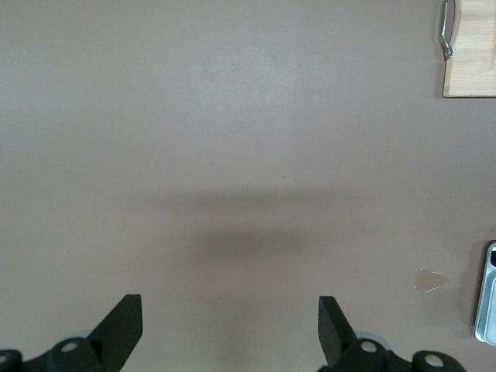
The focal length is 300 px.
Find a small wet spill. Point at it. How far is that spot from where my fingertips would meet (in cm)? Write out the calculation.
Where the fingertips would meet: at (231, 302), depth ≈ 16.4 cm
Small wet spill: at (429, 280), depth ≈ 57.1 cm
Ahead = object depth - fingertip depth = 57.1 - 16.4 = 40.7 cm
Right of the fingertips ≈ 35.4 cm
Down from the fingertips ≈ 11.4 cm
Distance = √(ahead² + right² + down²) = √(40.7² + 35.4² + 11.4²) = 55.1 cm
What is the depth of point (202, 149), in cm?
53.0
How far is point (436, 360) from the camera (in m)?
0.09
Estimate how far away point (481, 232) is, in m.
0.55
